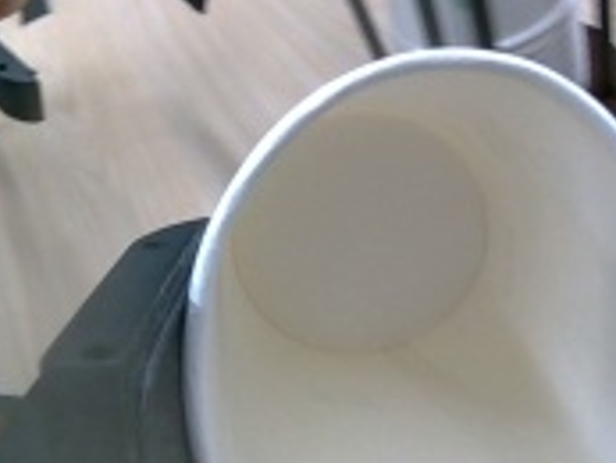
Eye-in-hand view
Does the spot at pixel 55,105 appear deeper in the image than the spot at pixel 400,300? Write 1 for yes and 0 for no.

1

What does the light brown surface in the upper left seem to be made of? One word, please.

Wood

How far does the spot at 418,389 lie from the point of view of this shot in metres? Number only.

0.13

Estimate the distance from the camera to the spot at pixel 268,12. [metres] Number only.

0.44

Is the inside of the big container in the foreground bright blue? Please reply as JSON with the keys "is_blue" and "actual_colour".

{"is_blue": false, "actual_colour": "off-white"}

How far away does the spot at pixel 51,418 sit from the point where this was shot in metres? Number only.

0.07

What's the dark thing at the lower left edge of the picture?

Part of the gripper

